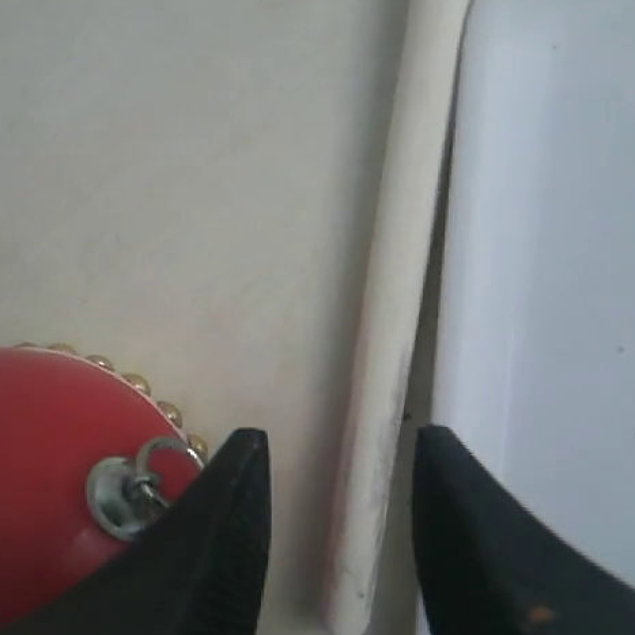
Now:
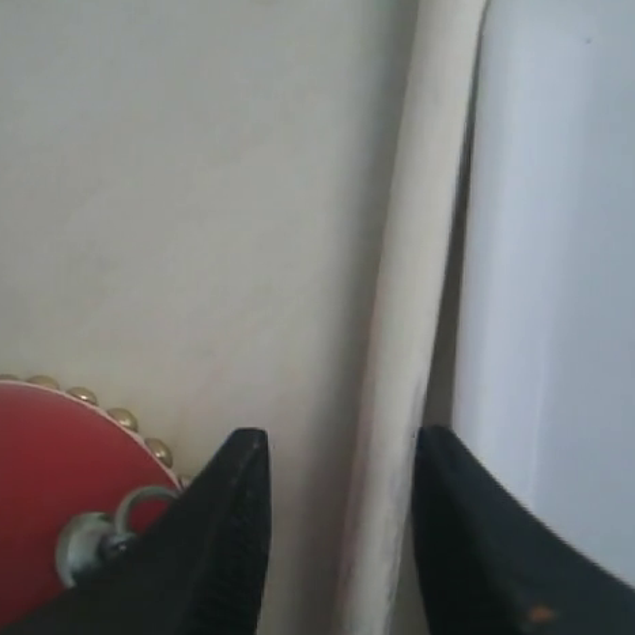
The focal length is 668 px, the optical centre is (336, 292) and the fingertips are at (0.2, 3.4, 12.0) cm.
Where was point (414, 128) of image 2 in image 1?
[402, 125]
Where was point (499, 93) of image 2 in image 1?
[478, 94]
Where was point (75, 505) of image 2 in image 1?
[100, 453]
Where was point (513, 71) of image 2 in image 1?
[490, 73]
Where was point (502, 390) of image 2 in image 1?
[476, 372]
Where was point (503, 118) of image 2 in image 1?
[481, 118]
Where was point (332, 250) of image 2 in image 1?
[327, 235]
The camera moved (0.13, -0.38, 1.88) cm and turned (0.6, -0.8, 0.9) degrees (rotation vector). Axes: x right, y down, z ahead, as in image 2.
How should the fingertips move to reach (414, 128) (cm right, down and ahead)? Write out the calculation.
Match in image 1: (402, 125)
Lens distortion: small
Corrected for the turn = (402, 125) rotated by (-0.6, 0.8, -0.9) degrees = (409, 131)
Parallax in x = 409 - 414 = -5 px, too small to triangulate
Depth ≈ 13.6 cm
Right of the camera = (x - centre x) · depth / focal length = (414 - 336) · 13.6 / 668 = 1.6 cm
Down from the camera = (y - centre y) · depth / focal length = (128 - 292) · 13.6 / 668 = -3.3 cm
Offset = (right, down, depth) - fingertips = (1.6, -3.3, 13.6) - (0.2, 3.4, 12.0) = (1.4, -6.7, 1.6) cm
Is that point where the fingertips would close? no
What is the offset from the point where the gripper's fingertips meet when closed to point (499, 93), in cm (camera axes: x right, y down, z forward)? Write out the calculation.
Match in image 1: (478, 94)
Lens distortion: small
Corrected for the turn = (478, 94) rotated by (-0.6, 0.8, -0.9) degrees = (484, 99)
Parallax in x = 484 - 499 = -15 px
Pixels from centre = 484 - 336 = 148 px
Depth = (focal length · move right - pixels from centre · move ahead) / parallax = (668 · 0.13 - 148 · 1.88) / (-15) = (86.84 - 278.24) / (-15) = -191.4 / (-15) = 12.8 cm
Right of the camera = (x - centre x) · depth / focal length = (499 - 336) · 12.8 / 668 = 3.1 cm
Down from the camera = (y - centre y) · depth / focal length = (93 - 292) · 12.8 / 668 = -3.8 cm
Offset = (right, down, depth) - fingertips = (3.1, -3.8, 12.8) - (0.2, 3.4, 12.0) = (2.9, -7.2, 0.8) cm
Is that point where the fingertips would close? no
